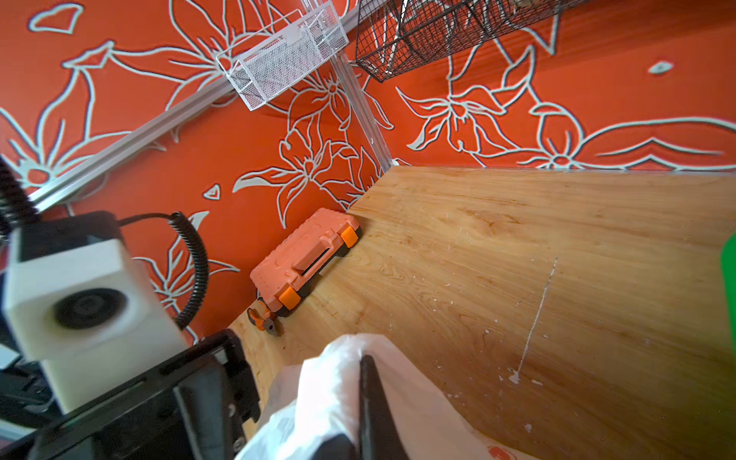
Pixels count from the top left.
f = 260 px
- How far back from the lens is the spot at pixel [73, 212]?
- 50.6 cm
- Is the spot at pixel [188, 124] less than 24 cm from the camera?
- no
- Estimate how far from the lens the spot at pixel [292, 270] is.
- 58.4 cm
